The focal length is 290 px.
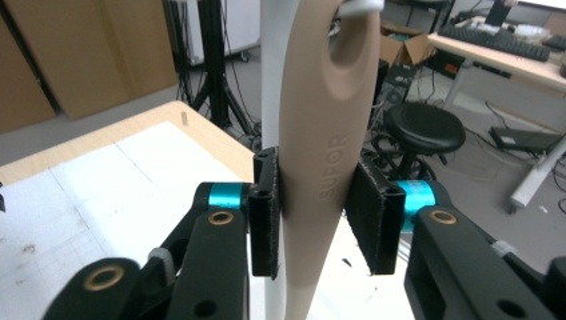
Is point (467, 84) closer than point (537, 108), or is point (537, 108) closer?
point (537, 108)

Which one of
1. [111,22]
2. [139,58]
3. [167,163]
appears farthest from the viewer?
[139,58]

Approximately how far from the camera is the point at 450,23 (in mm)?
1463

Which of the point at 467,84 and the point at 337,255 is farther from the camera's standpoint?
the point at 467,84

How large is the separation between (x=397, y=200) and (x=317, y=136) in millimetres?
26

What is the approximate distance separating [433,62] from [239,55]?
1.705 metres

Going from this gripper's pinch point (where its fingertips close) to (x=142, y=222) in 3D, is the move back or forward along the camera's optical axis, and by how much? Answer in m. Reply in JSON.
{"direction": "forward", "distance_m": 0.382}

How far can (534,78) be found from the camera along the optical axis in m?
1.069

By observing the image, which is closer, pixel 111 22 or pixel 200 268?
pixel 200 268

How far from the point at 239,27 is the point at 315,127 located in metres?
2.548

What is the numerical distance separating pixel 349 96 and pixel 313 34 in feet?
0.060

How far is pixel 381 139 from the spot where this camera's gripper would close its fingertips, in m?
1.728

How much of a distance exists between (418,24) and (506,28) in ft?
4.804

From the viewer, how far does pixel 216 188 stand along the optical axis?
84mm

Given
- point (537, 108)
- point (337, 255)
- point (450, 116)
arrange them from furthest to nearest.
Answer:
point (537, 108) > point (450, 116) > point (337, 255)

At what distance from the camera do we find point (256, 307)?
1.274 ft

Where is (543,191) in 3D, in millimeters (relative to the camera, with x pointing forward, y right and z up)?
(1461, 1323, -161)

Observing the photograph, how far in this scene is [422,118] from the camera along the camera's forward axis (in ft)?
3.791

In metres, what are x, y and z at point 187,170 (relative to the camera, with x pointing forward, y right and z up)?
(0.592, -0.194, -0.021)

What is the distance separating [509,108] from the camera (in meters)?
1.544

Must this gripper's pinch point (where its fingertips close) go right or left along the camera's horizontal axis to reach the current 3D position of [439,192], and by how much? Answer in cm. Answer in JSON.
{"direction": "right", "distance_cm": 3.5}

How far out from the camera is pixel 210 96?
5.192 ft

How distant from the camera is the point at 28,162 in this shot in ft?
1.972

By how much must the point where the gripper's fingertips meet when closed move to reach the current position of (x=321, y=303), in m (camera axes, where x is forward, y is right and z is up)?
(0.282, 0.043, -0.189)

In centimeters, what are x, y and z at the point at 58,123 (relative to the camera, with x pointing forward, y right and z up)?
(169.4, -132.3, 21.4)

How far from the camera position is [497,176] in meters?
1.534

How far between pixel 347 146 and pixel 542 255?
61.87 inches
